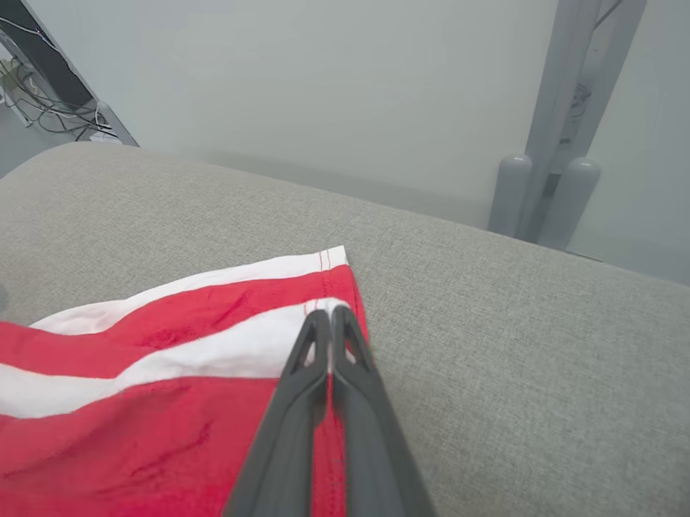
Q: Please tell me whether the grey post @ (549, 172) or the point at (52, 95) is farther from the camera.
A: It would be the point at (52, 95).
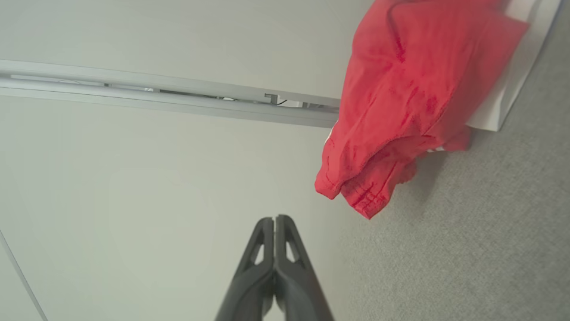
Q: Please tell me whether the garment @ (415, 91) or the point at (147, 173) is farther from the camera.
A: It would be the point at (147, 173).
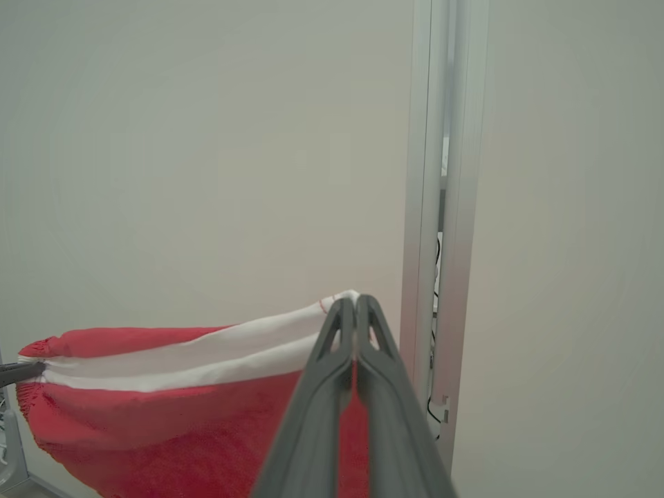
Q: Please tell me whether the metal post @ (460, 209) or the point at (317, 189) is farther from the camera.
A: It would be the point at (317, 189).
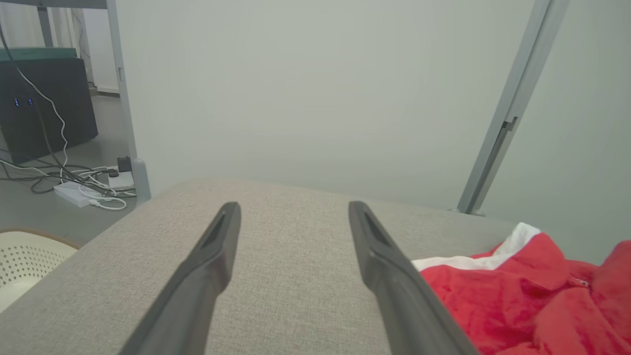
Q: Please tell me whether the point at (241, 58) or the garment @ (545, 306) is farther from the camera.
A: It would be the point at (241, 58).
